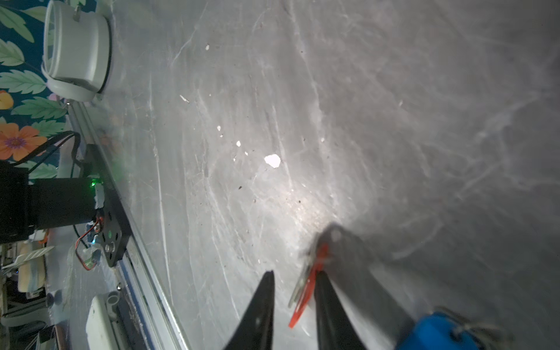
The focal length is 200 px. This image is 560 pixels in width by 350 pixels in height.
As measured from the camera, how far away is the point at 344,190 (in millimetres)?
107

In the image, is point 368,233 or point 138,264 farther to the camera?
point 138,264

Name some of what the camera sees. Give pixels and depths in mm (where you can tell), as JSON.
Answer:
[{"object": "table", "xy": [333, 121], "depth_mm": 111}, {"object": "red-tag key", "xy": [306, 288]}, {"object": "blue-tag key", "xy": [439, 333], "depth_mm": 80}]

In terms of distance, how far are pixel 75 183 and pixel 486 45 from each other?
16.78 inches

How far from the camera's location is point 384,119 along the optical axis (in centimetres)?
9.7

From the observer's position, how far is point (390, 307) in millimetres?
95

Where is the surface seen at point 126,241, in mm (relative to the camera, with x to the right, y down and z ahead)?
(-219, 90, 257)

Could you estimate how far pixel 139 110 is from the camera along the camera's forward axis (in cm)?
24.9

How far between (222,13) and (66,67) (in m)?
0.30

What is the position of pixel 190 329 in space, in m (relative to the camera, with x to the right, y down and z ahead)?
(-0.098, 0.142, 0.186)

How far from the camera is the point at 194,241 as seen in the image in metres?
0.18

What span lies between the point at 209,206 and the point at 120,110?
23.6cm

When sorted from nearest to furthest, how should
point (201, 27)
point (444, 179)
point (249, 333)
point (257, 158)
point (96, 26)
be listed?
1. point (249, 333)
2. point (444, 179)
3. point (257, 158)
4. point (201, 27)
5. point (96, 26)

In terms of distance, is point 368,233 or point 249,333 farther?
point 368,233

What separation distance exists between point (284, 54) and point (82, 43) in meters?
0.35

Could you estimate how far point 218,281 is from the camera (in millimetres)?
164

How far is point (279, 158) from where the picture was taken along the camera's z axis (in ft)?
0.43

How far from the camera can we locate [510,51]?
7.4 cm
